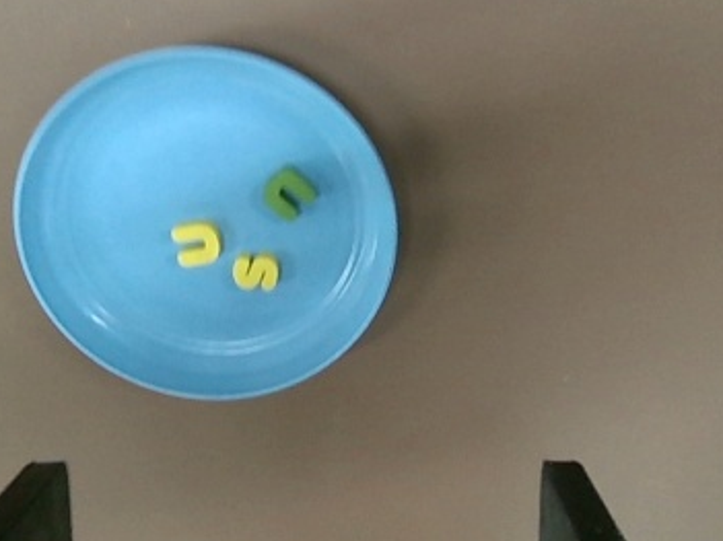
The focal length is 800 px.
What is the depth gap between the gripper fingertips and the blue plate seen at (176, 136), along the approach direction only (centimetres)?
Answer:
~25.8 cm
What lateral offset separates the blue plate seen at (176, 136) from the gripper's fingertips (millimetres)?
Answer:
left 85 mm
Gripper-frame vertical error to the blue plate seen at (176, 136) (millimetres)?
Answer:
up 61 mm
